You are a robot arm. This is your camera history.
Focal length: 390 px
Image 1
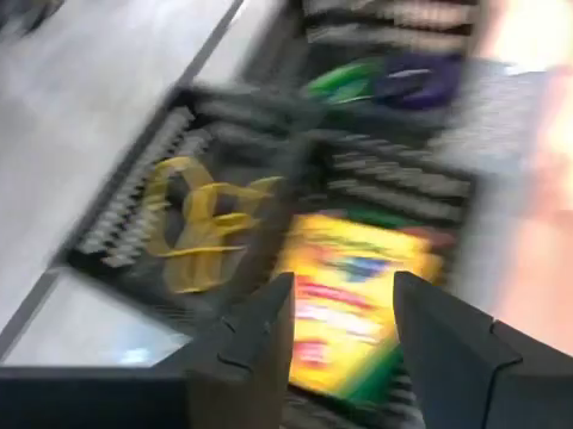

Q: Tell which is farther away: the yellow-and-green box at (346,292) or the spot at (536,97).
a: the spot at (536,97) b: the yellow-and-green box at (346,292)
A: a: the spot at (536,97)
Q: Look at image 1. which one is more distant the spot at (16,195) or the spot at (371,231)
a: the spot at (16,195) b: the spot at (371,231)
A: a: the spot at (16,195)
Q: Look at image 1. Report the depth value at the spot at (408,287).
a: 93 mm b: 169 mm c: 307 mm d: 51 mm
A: a: 93 mm
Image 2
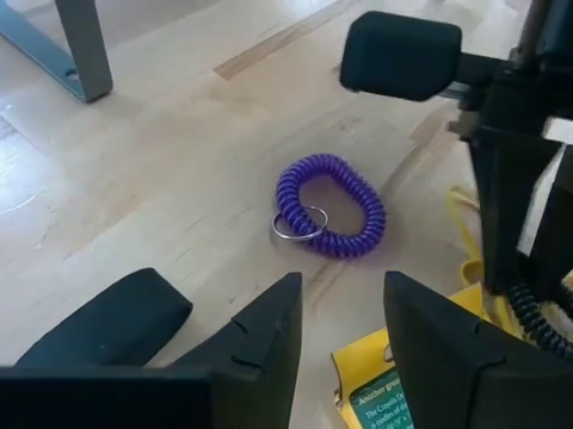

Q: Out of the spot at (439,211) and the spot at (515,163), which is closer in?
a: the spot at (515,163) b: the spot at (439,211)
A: a: the spot at (515,163)
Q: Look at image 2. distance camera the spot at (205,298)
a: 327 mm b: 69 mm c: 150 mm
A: c: 150 mm
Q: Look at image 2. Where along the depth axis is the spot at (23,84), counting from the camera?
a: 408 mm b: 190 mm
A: b: 190 mm
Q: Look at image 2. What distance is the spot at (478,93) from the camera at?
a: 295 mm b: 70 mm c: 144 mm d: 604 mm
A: c: 144 mm
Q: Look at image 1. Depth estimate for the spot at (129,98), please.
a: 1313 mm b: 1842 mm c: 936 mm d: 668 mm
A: b: 1842 mm
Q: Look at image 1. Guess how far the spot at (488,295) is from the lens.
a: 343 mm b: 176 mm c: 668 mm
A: a: 343 mm
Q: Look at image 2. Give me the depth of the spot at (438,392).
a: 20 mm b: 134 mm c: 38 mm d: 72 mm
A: d: 72 mm
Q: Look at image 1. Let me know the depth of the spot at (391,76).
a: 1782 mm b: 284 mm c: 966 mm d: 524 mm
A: b: 284 mm
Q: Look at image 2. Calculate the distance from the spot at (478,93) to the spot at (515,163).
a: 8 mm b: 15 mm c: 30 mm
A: c: 30 mm
